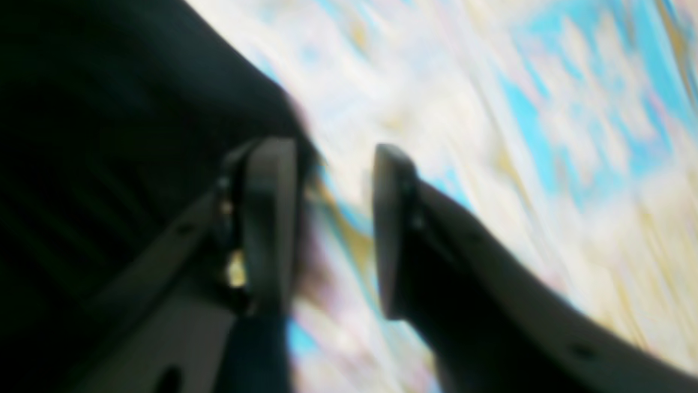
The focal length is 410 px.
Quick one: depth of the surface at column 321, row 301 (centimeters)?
14.9 cm
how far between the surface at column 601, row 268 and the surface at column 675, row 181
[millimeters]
56 mm
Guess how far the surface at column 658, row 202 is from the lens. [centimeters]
19.3 cm
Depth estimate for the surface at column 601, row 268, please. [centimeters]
18.4 cm
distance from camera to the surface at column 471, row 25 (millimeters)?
165 mm
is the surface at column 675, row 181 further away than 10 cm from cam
Yes
